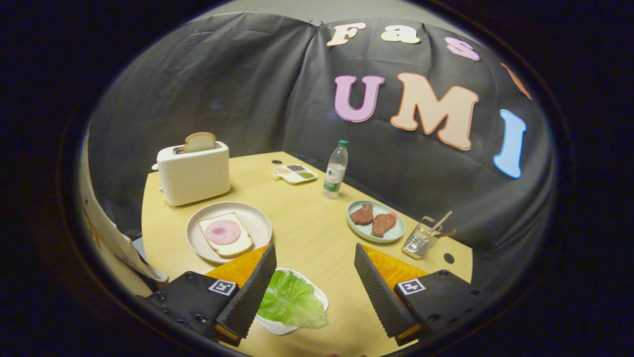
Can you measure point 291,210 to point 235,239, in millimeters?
The direct distance between point 291,210 and point 235,239 works out to 209 millimeters.
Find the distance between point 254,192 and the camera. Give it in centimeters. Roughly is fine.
The camera is separated from point 254,192 by 51 centimeters.
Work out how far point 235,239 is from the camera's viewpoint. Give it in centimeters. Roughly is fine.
The depth of point 235,239 is 29 centimeters.
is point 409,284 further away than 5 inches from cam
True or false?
false
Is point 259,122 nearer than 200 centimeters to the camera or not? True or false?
true
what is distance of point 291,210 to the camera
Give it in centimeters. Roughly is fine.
From the lens, point 291,210 is about 47 centimeters away.
